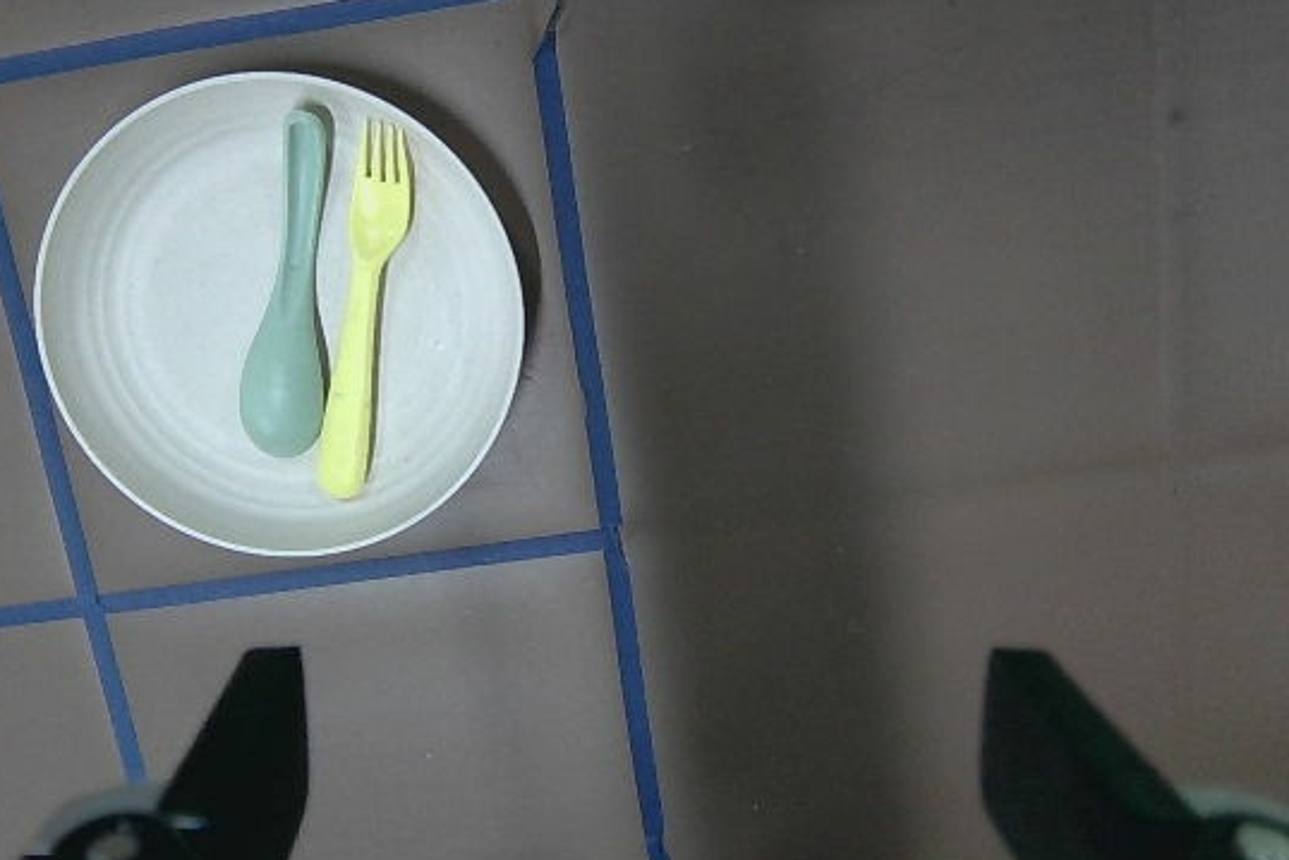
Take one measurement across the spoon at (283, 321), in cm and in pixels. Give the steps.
True size ≈ 14.7 cm
Edge pixels: (281, 456), (287, 113)
Apparent size = sqrt((287 - 281)^2 + (456 - 113)^2) = 343 px
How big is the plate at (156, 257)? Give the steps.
True size ≈ 20.1 cm
Edge pixels: (34, 313), (521, 313)
Apparent size = 521 - 34 = 487 px
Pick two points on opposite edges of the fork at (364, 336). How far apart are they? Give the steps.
True size ≈ 16.2 cm
Edge pixels: (344, 498), (391, 124)
Apparent size = sqrt((391 - 344)^2 + (498 - 124)^2) = 377 px
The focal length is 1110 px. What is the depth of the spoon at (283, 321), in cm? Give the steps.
Depth = focal length * true size / apparent size = 1110 * 14.7 / 343 = 47.6 cm
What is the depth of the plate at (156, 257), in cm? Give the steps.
Depth = focal length * true size / apparent size = 1110 * 20.1 / 487 = 45.8 cm
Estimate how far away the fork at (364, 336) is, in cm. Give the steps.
Depth = focal length * true size / apparent size = 1110 * 16.2 / 377 = 47.7 cm
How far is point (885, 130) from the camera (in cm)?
45.1
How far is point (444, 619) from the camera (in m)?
0.505
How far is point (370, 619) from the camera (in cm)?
50.6
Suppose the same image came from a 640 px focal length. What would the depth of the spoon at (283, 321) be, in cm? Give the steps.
Depth = focal length * true size / apparent size = 640 * 14.7 / 343 = 27.4 cm
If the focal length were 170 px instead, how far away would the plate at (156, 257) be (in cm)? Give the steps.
Depth = focal length * true size / apparent size = 170 * 20.1 / 487 = 7.0 cm
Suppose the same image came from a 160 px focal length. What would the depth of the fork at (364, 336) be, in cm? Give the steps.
Depth = focal length * true size / apparent size = 160 * 16.2 / 377 = 6.9 cm
